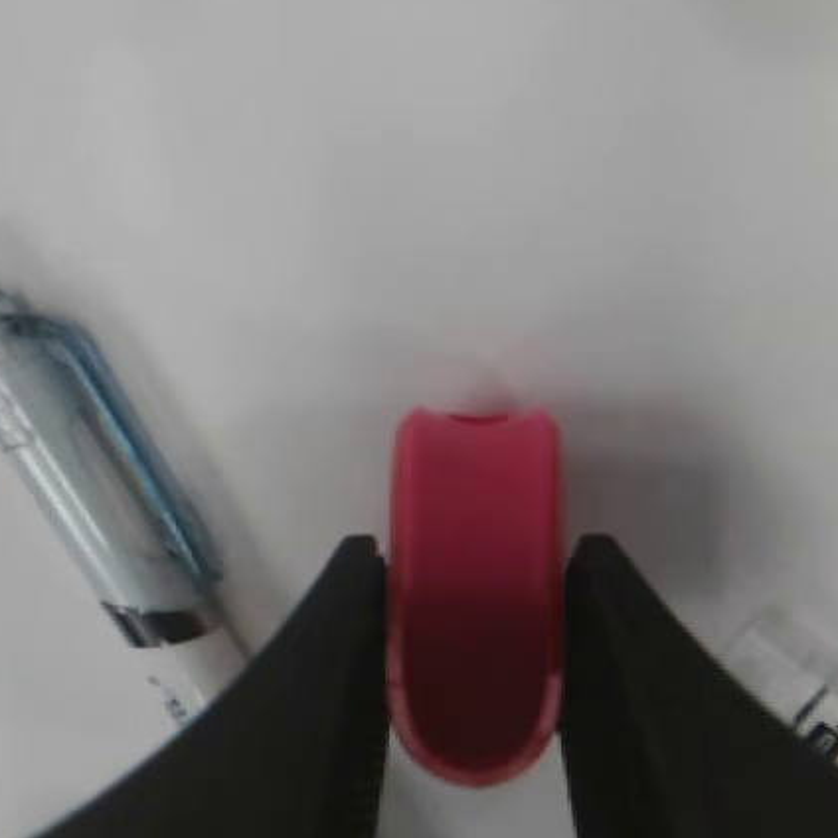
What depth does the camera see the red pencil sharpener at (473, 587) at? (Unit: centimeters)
The red pencil sharpener at (473, 587) sits about 10.4 centimeters away.
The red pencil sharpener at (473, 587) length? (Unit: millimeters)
I make the red pencil sharpener at (473, 587) about 40 millimeters.
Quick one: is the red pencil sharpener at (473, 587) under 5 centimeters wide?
yep
